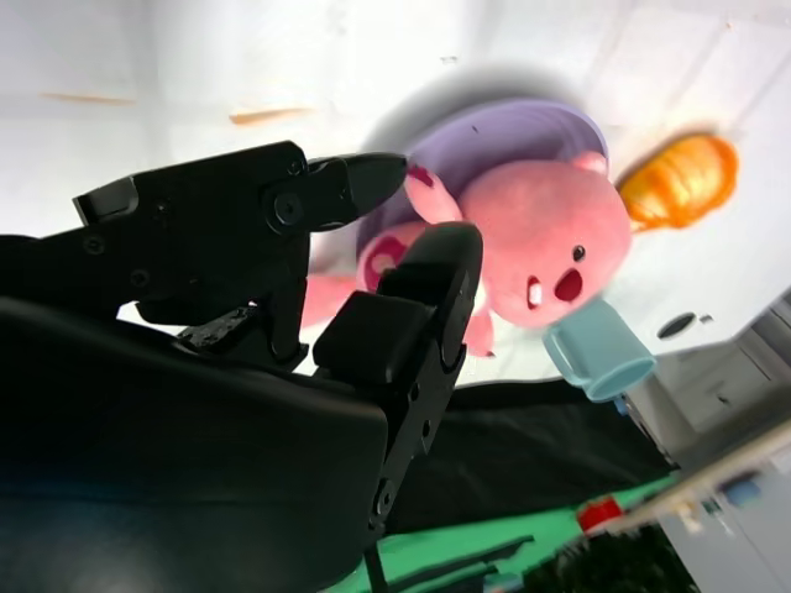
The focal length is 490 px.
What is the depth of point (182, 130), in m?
0.263
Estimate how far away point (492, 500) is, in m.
0.870
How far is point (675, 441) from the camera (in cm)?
191.7
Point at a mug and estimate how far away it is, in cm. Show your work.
Pixel: (591, 345)
Edges: (564, 375), (629, 330)
Size in pixels = √((629 - 564)² + (375 - 330)²) = 79 px
Real size ≈ 8.1 cm
Distance from the camera = focal length × real size / size in pixels = 490 × 8.1 / 79 = 50.2 cm
